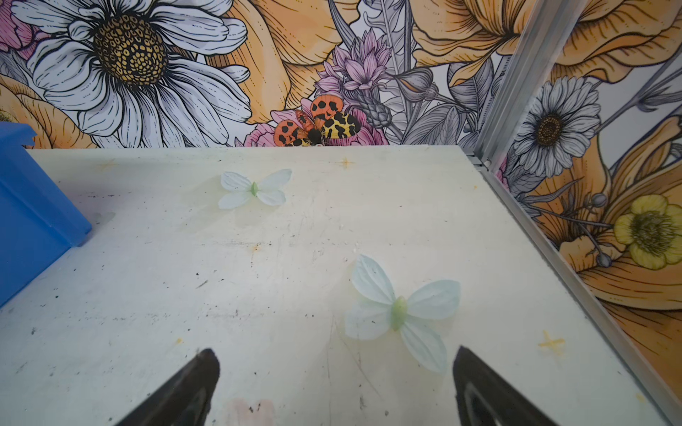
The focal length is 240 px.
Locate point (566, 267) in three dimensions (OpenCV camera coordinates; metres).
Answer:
(0.301, 0.053, 0.308)

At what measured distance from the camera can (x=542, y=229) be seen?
34.5 centimetres

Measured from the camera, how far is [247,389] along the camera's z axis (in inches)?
6.86

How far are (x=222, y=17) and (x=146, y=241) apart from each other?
0.287 m

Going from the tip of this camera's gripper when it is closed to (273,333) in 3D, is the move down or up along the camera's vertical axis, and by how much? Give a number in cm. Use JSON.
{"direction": "down", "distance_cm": 3.7}

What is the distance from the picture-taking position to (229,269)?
24.5 centimetres

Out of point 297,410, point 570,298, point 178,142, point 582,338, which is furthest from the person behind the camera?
point 178,142

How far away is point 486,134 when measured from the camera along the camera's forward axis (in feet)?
1.365

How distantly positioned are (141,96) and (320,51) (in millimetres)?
290

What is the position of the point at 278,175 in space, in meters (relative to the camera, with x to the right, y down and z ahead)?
(-0.083, -0.065, 0.354)

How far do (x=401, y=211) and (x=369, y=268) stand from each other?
0.311 ft

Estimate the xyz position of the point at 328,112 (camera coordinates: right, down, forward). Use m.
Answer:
(-0.010, -0.173, 0.401)

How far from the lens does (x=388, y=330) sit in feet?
0.664

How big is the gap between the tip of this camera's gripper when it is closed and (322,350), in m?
0.109

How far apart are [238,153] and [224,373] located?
316 millimetres

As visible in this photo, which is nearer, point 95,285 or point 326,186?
point 95,285

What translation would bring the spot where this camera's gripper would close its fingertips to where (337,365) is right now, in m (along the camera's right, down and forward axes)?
(0.004, 0.053, 0.090)

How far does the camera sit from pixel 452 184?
0.339 m

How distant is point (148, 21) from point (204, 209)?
250mm

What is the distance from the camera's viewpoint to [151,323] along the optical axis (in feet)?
0.680

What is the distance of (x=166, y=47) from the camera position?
1.107 ft

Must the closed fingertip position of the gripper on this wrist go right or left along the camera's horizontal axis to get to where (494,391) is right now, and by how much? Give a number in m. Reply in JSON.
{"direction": "right", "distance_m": 0.047}

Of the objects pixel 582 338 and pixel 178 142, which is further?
pixel 178 142

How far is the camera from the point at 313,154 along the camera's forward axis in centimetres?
39.3

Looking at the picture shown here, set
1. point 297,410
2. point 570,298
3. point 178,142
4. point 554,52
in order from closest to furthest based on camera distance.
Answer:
1. point 297,410
2. point 570,298
3. point 554,52
4. point 178,142

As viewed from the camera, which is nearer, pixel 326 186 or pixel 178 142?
pixel 326 186

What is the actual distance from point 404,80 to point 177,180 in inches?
14.57
